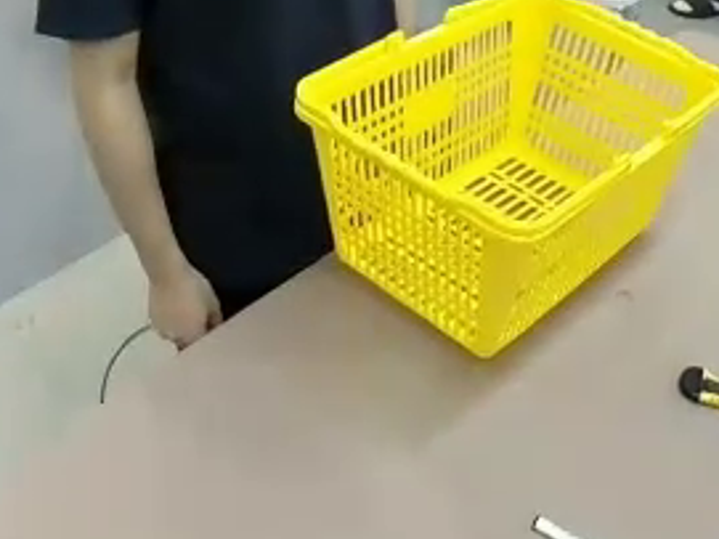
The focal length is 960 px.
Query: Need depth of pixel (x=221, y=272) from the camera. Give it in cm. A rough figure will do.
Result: I'd say 114 cm.
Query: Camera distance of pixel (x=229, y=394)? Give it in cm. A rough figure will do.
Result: Close to 80 cm.
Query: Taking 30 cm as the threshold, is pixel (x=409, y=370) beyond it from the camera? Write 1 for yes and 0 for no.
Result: 1
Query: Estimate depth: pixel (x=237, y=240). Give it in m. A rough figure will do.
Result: Somewhere near 1.10 m.
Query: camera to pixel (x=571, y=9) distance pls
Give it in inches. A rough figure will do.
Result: It's about 37 in away.
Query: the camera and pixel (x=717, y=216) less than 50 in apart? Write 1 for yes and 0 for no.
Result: 1
